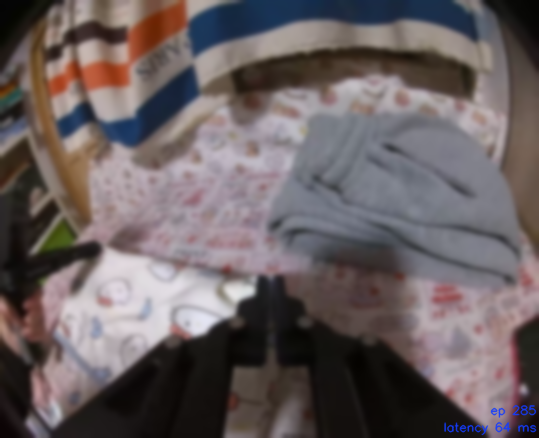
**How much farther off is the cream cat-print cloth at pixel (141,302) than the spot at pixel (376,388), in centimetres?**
11.1cm.

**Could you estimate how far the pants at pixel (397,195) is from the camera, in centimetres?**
15.5cm.

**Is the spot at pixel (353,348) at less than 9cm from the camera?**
Yes.

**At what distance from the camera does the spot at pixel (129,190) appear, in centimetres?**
52.6cm.

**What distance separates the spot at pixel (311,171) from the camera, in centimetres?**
19.5cm.

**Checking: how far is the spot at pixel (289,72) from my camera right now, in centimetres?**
34.1cm.

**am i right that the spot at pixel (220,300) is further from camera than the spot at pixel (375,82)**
No.

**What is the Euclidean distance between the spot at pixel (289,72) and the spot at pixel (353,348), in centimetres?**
45.9cm.

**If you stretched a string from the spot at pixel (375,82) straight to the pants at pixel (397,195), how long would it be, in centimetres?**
23.0cm.

